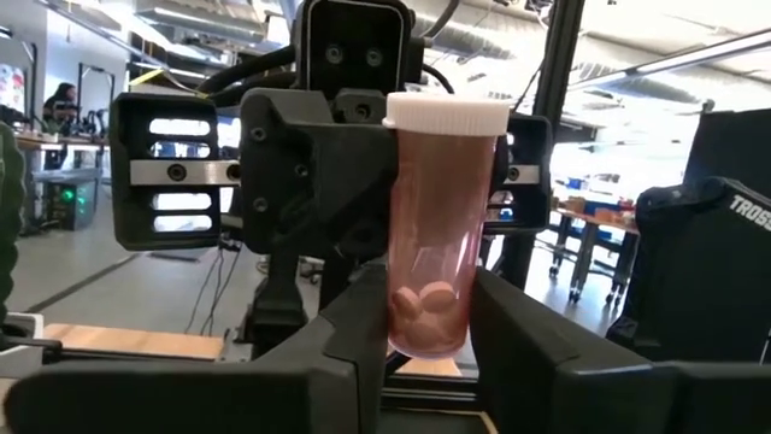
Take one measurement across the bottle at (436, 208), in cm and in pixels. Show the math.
Real size ≈ 6.3 cm
Opposite edges: (420, 357), (449, 94)
Size in pixels = √((449 - 420)² + (357 - 94)²) = 265 px
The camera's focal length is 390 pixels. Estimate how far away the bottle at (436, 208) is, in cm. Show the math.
Depth = focal length × real size / size in pixels = 390 × 6.3 / 265 = 9.3 cm
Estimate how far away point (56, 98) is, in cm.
410.3
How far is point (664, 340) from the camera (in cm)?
68.4
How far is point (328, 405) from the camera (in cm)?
4.9
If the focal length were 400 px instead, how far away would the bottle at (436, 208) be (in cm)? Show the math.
Depth = focal length × real size / size in pixels = 400 × 6.3 / 265 = 9.5 cm
